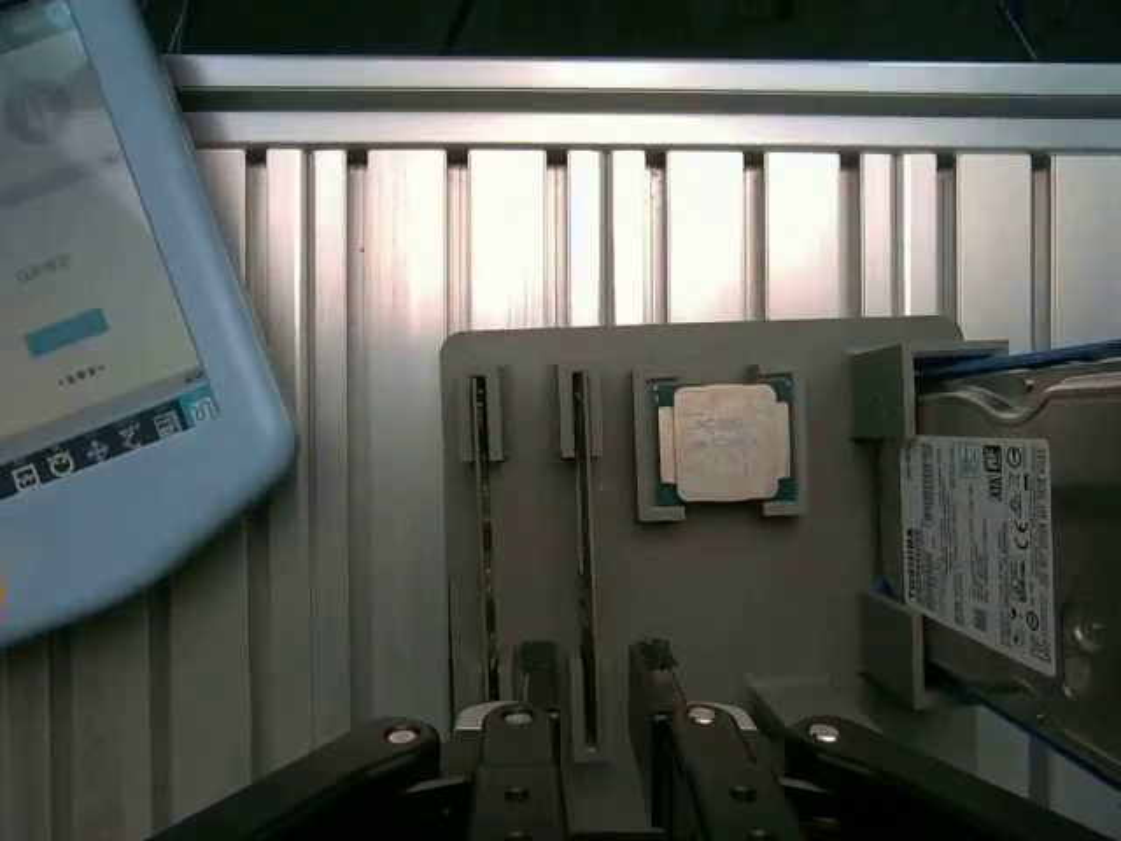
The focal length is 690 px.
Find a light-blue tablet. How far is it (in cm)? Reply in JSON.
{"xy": [146, 424], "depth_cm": 23.4}
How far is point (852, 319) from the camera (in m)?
0.27
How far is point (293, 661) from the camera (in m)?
0.27
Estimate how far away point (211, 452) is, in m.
0.23
